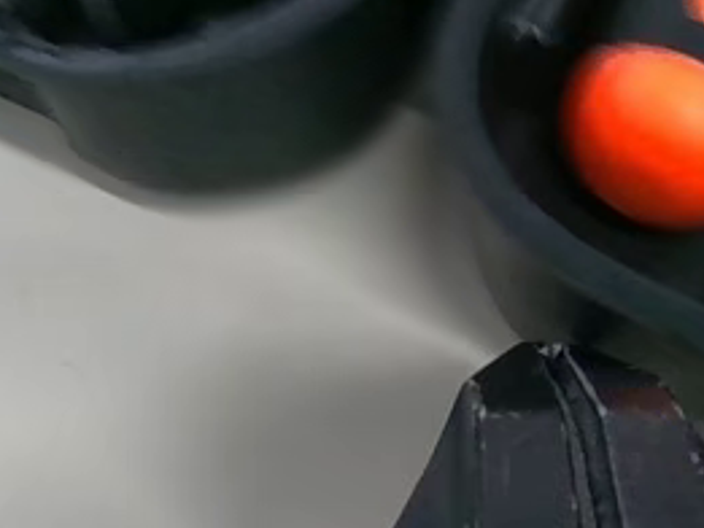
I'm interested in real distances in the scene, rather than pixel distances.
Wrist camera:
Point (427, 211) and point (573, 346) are 0.035 m apart.
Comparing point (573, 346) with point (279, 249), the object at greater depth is point (279, 249).
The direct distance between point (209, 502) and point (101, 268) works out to 0.033 m.
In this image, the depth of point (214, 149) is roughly 0.123 m.
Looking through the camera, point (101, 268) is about 0.130 m away.
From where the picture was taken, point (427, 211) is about 0.128 m away.
